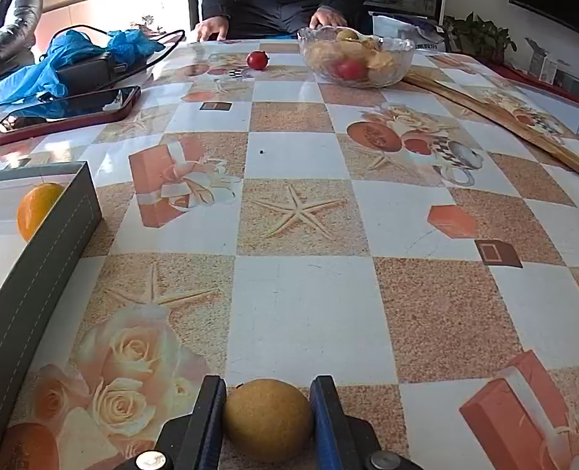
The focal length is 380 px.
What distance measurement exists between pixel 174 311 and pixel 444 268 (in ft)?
0.412

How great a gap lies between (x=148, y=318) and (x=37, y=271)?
5.2 centimetres

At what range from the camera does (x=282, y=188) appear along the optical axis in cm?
21.6

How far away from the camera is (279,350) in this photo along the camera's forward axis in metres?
0.136

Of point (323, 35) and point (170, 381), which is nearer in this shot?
point (170, 381)

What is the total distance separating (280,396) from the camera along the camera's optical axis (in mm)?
100

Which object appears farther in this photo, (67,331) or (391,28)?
(391,28)

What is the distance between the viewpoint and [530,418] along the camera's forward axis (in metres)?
0.114

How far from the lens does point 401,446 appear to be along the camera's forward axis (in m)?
0.108

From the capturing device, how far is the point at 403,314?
15.2cm

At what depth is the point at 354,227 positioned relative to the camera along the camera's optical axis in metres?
0.192

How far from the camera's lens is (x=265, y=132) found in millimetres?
272

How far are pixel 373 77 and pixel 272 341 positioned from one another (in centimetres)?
30.6

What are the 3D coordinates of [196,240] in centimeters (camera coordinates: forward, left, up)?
(17.9, 4.4, -0.2)

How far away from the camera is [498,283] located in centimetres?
16.9

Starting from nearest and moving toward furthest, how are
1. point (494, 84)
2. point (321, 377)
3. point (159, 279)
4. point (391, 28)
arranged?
point (321, 377) → point (159, 279) → point (494, 84) → point (391, 28)

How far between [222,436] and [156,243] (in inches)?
4.00

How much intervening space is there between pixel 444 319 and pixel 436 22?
185.7 cm

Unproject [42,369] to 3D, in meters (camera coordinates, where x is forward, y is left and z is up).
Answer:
(0.121, 0.098, -0.050)

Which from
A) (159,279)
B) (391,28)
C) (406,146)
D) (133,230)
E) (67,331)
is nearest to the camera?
(67,331)

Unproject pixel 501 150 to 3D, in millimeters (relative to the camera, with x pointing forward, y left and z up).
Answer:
(289, -182, 79)

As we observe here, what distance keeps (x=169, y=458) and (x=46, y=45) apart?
1.927 metres

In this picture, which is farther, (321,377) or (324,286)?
(324,286)
